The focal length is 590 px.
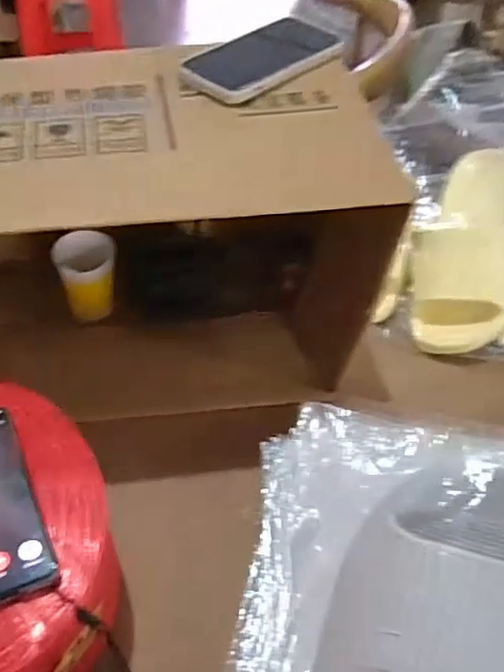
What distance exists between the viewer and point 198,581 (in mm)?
587

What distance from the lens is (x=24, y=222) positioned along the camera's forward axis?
51.8 centimetres

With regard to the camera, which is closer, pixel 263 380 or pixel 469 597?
pixel 469 597

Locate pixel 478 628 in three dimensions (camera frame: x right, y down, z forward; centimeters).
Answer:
(10.1, 13.5, 26.9)

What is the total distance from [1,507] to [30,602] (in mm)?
79

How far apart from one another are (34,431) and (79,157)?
0.781 feet

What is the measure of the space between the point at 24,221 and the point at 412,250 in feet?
1.567

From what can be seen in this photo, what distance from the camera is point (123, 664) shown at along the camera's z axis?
1.456 ft

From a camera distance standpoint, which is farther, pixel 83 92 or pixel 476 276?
pixel 476 276

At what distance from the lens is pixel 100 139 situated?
0.551 metres

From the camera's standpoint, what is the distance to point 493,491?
30.5 centimetres

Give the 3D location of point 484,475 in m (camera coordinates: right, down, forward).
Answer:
(0.112, 0.073, 0.309)

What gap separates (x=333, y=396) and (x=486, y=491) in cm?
34.2

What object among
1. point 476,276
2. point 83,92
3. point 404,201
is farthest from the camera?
point 476,276

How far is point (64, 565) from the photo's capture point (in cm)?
38.4

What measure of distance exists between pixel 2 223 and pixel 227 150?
0.206m

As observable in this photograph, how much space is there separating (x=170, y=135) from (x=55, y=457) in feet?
0.985

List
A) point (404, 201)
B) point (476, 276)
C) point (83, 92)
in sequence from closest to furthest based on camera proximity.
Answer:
point (404, 201) < point (83, 92) < point (476, 276)

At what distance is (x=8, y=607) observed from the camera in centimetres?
35.6

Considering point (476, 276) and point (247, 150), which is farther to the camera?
point (476, 276)

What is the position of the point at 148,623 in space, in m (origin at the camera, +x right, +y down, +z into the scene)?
(-0.107, 0.299, 0.557)

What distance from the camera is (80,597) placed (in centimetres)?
37.4

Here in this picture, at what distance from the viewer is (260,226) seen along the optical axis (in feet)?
2.720
